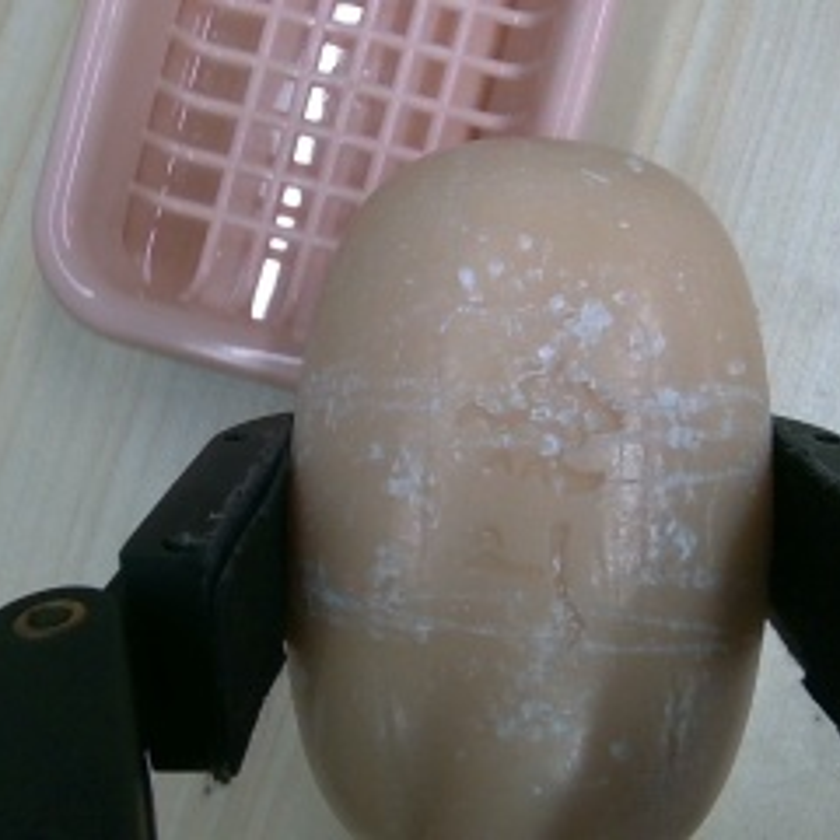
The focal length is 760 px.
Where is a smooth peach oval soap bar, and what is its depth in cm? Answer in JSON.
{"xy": [530, 474], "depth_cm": 7.5}
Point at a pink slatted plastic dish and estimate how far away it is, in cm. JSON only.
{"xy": [246, 110], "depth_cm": 14.6}
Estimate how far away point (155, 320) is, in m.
0.13
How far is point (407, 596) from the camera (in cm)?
7.5
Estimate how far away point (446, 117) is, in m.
0.15
